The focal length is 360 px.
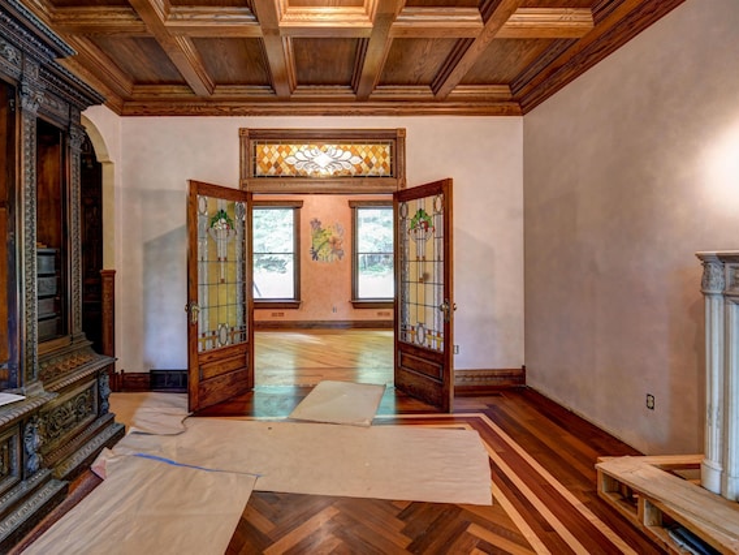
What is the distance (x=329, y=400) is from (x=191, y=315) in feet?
5.17

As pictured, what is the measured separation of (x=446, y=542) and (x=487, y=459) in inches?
35.6

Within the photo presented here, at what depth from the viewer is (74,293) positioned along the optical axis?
2.67 meters

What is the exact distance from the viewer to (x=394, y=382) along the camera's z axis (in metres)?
4.17

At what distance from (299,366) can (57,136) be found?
3.54 metres

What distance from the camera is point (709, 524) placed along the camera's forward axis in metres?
1.66

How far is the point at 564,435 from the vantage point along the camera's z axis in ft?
9.91

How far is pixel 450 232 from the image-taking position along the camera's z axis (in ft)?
11.4

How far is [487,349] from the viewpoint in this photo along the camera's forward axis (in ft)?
13.9

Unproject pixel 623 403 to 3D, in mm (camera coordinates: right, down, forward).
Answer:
(1939, 962, 2888)

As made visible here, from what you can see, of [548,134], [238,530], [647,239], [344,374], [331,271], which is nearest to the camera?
[238,530]

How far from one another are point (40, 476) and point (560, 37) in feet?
15.5

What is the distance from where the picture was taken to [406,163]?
417cm

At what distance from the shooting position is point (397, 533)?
6.20 feet

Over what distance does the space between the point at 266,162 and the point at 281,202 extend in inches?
150

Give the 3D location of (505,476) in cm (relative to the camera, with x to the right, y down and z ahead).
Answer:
(88, 130, 243)

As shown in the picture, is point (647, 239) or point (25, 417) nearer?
point (25, 417)

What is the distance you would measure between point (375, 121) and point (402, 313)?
87.0 inches

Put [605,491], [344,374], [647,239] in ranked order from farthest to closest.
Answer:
[344,374] > [647,239] > [605,491]

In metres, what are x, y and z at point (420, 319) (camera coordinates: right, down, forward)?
(0.54, 0.46, 3.97)

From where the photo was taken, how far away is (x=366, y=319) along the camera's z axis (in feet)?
26.3

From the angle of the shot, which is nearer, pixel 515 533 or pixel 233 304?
pixel 515 533

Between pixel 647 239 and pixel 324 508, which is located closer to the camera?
pixel 324 508
